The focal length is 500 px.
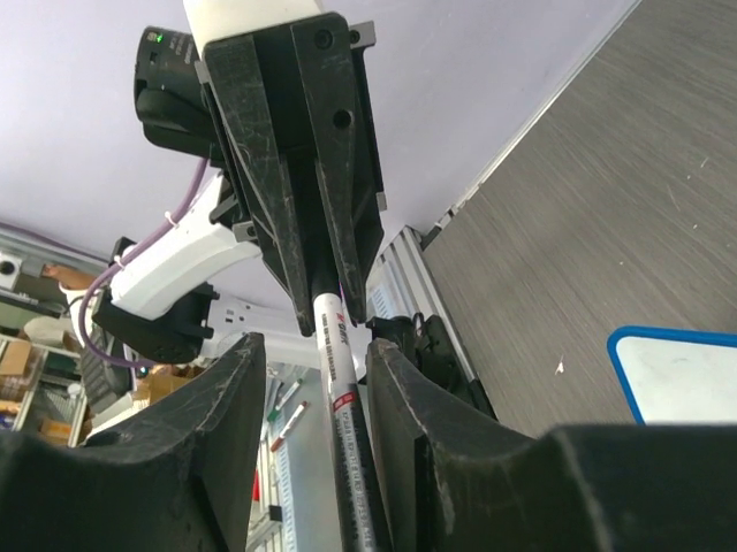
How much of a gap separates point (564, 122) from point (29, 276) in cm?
85.6

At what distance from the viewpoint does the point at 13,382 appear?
3.424m

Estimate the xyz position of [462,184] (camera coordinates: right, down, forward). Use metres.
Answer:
(0.156, -0.154, 0.856)

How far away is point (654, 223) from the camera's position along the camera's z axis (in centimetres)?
53.1

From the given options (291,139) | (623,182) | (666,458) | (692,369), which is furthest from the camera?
(623,182)

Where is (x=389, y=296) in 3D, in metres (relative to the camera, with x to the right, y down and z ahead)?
(0.035, 0.035, 0.872)

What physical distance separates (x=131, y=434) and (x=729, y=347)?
0.300 metres

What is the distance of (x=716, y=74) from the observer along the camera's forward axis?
1.744 ft

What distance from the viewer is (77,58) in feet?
1.969

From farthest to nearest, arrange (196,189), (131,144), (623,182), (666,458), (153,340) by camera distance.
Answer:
1. (131,144)
2. (623,182)
3. (153,340)
4. (196,189)
5. (666,458)

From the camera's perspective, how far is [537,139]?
71.1 centimetres

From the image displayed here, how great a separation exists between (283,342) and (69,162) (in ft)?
1.439

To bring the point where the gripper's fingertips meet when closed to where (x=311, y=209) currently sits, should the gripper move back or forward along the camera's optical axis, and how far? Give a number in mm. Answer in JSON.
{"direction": "forward", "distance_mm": 75}

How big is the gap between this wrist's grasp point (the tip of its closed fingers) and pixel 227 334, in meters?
0.402

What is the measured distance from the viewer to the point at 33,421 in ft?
11.196

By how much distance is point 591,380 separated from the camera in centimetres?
52.7

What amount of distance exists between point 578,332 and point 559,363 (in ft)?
0.131

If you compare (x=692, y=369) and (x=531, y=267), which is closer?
(x=692, y=369)

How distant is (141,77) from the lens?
0.270 meters

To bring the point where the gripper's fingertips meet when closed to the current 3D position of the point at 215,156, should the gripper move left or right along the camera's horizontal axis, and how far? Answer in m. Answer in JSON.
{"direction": "left", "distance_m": 0.084}

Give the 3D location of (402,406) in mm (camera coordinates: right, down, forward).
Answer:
(6, 24, 91)

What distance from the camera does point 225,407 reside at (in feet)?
0.286

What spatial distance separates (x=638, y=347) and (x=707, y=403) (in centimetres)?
4.5

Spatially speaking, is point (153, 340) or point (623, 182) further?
point (623, 182)

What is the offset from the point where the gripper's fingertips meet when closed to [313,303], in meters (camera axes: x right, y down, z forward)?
(-0.004, -0.010, 0.032)

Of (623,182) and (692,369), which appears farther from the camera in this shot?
(623,182)

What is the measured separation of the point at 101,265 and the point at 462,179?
0.620 meters
